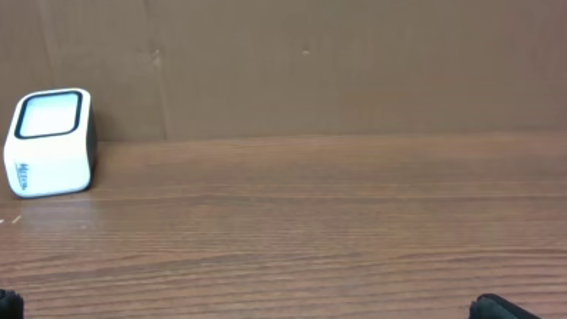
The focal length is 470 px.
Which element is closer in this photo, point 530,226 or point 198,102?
point 530,226

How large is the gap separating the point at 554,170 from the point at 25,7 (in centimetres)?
65.9

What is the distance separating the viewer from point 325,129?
63.5cm

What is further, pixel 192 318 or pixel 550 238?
pixel 550 238

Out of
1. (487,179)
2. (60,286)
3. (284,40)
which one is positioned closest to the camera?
(60,286)

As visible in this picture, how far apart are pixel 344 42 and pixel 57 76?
0.38 meters

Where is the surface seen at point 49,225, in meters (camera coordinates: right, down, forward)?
(-0.237, 0.067, 0.453)

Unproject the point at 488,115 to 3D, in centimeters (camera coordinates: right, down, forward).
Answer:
(26.6, -5.8, 62.4)

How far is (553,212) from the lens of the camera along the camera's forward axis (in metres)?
0.46

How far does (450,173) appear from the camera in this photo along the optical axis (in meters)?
0.53

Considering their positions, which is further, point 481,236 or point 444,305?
point 481,236

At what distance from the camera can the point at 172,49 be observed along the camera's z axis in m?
0.59

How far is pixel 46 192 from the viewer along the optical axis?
1.633ft

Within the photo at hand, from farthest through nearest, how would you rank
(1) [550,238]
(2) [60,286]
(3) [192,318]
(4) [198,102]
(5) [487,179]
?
(4) [198,102] → (5) [487,179] → (1) [550,238] → (2) [60,286] → (3) [192,318]

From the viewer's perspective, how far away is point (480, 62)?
0.59m

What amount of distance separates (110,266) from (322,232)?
0.19m

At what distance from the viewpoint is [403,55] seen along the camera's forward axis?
588mm

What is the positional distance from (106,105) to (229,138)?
17.6cm

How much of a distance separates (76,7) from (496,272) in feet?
1.78

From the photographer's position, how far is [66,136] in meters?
0.49

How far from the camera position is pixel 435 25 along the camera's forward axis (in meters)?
0.57

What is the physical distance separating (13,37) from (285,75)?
36.2 cm

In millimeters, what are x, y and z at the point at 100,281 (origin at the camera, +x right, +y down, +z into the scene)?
(-153, 102, 380)
